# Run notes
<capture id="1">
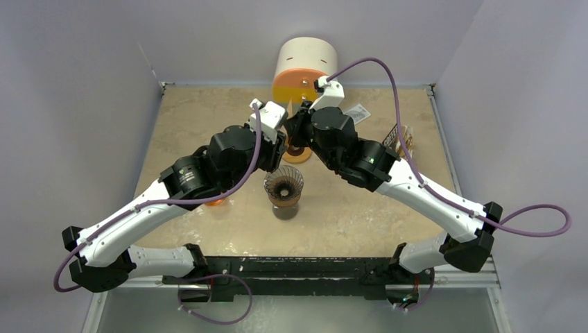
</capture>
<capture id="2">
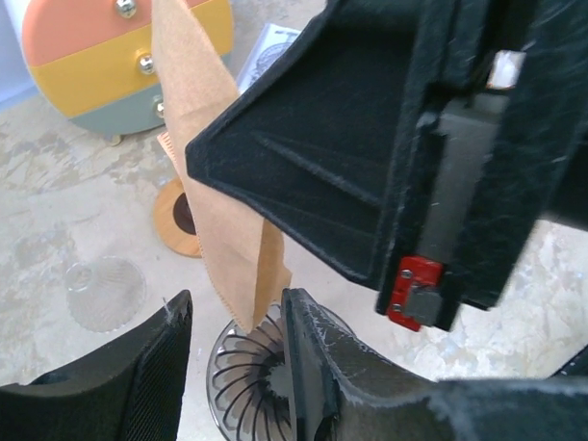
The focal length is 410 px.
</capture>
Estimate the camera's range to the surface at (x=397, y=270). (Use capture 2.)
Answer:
8.6 centimeters
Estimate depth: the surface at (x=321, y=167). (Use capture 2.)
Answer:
10.6 centimeters
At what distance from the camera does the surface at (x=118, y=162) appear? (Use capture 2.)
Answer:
55.6 centimeters
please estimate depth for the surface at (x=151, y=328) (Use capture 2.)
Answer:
10.2 centimeters
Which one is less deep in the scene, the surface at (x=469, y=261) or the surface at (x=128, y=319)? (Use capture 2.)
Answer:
the surface at (x=469, y=261)
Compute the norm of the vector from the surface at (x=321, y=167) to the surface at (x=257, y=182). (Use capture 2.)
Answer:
2.8 centimeters
